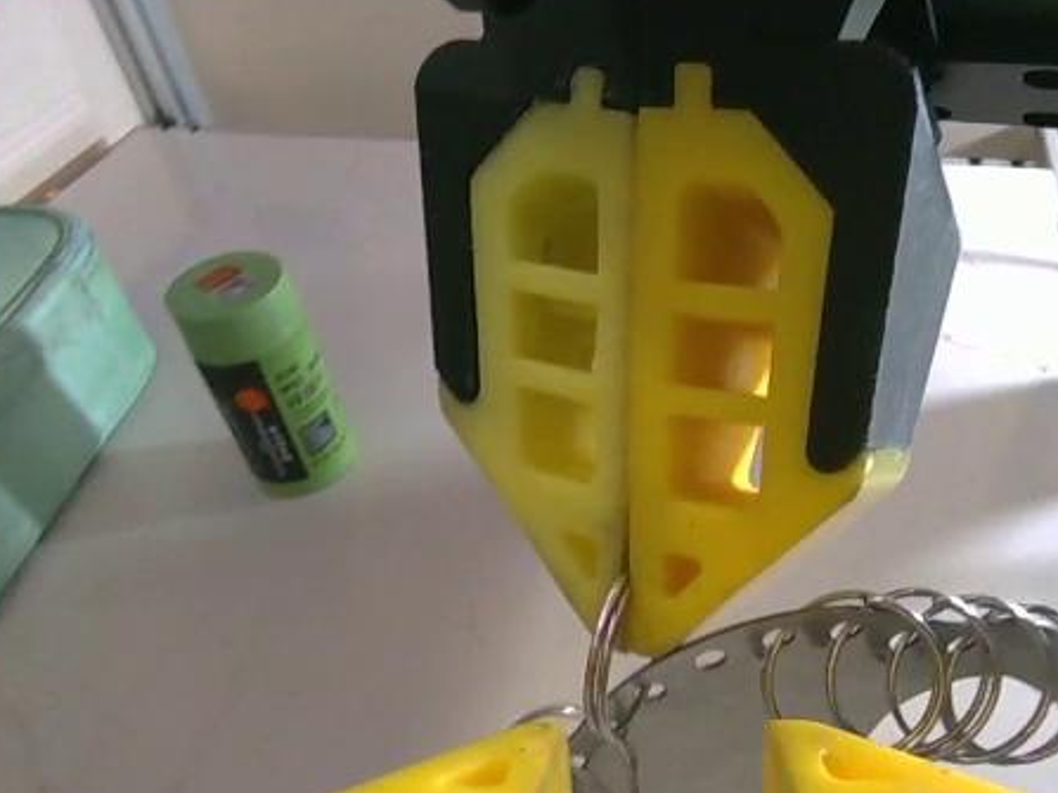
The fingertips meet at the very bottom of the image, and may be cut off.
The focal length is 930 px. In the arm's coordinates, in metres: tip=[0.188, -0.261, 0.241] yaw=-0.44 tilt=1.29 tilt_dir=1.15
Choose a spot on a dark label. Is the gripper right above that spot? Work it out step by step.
Dark label: at (252, 375)
Going straight down, the gripper lands: below the picture
Offset right in the picture ≈ -0.183 m
Offset up in the picture ≈ 0.259 m
Picture right, in the arm's axes = (cos(yaw), sin(yaw)) = (cos(-0.44), sin(-0.44)) = (0.905, -0.426)
Picture up, in the arm's axes = (-sin(yaw), cos(yaw)) = (0.426, 0.905)
Move = offset right × picture right + offset up × picture up = -0.183 × (0.905, -0.426) + 0.259 × (0.426, 0.905) = (-0.055, 0.312) m
New position = tip + move = (0.188, -0.261) + (-0.055, 0.312) = (0.133, 0.051) m
Distance to move = √((-0.055)² + 0.312²) = 0.317 m
Lined up (within 0.02 m)? 0.317 ≥ 0.02, so no
